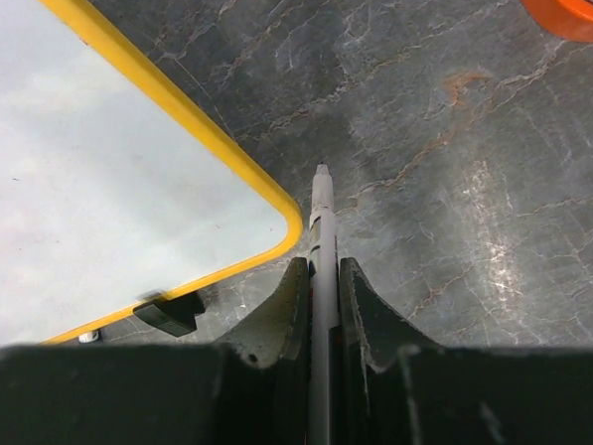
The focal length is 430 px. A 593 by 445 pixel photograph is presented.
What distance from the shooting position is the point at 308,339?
0.261ft

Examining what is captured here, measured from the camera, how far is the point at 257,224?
0.163m

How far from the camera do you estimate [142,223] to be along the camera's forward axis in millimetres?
162

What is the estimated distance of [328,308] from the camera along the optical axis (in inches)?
3.87

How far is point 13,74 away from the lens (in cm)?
11.4

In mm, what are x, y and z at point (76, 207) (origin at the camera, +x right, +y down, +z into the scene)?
(-76, -5, 155)

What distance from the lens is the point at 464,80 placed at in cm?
17.6

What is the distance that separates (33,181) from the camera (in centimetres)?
14.4

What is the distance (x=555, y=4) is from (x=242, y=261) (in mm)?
151

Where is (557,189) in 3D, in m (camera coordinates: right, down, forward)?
(0.112, -0.014, 0.175)

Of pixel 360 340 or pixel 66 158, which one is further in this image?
pixel 66 158

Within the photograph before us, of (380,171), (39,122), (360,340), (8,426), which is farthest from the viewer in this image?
(380,171)

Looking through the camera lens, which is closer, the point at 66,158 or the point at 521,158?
the point at 66,158

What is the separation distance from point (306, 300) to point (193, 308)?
13.9 cm

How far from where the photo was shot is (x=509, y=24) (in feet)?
0.546

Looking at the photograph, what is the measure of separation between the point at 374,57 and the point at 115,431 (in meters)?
0.183

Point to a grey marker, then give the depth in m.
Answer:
[321,207], 0.151 m

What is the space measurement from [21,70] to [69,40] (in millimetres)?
17
